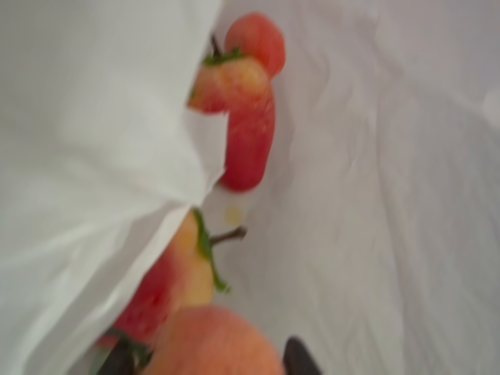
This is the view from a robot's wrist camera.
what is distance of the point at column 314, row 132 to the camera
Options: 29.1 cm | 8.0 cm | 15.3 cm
29.1 cm

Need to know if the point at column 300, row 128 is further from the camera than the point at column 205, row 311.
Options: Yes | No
Yes

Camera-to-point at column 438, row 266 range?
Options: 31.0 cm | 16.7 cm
31.0 cm

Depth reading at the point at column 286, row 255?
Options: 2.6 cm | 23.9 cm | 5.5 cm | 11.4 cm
23.9 cm

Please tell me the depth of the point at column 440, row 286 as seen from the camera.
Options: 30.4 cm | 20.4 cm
30.4 cm

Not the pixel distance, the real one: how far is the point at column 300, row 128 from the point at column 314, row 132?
1.3 cm

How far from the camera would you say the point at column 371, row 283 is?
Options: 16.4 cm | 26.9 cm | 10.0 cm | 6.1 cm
26.9 cm

